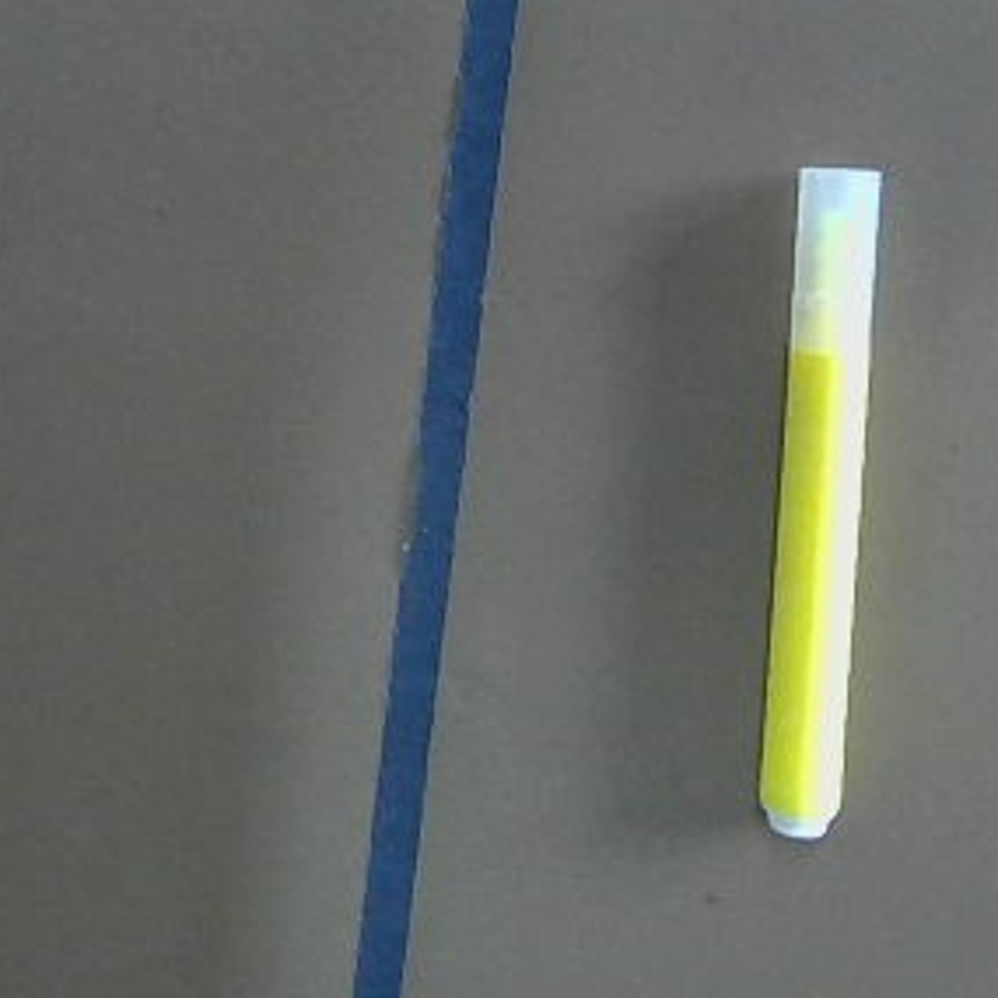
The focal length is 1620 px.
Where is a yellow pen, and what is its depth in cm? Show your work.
Location: (835, 264)
Opposite edges: (797, 838), (842, 171)
Size in the image = √((842 − 797)² + (838 − 171)²) = 669 px
Physical size ≈ 13.2 cm
Distance = focal length × physical size / size in the image = 1620 × 13.2 / 669 = 32.0 cm
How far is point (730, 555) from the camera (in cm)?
32.6
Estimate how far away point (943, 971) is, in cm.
33.2
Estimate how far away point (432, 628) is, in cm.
32.8
